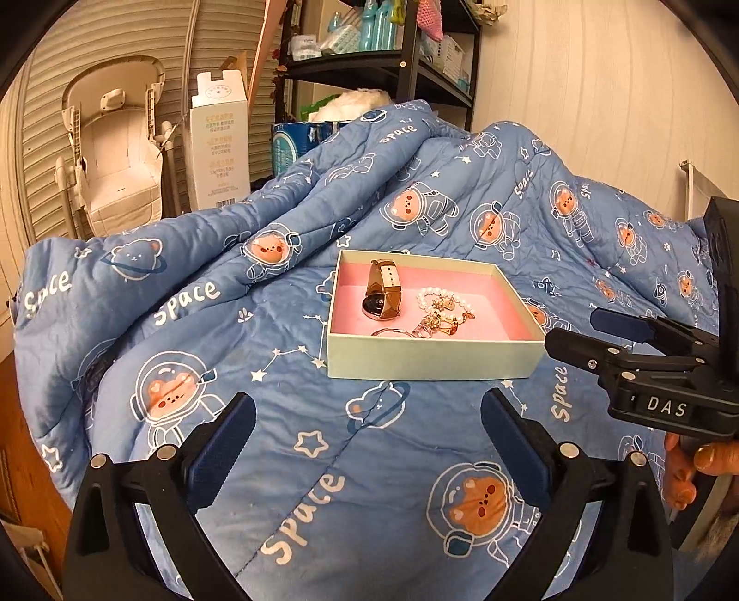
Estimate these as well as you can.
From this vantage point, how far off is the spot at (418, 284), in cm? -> 35.1 centimeters
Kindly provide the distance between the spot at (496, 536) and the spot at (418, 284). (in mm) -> 289 millimeters
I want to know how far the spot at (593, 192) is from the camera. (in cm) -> 43.8 centimeters
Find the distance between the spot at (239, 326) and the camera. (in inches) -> 10.0 inches
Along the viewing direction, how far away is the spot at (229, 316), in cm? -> 25.5 centimeters
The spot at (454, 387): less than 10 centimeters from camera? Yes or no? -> no
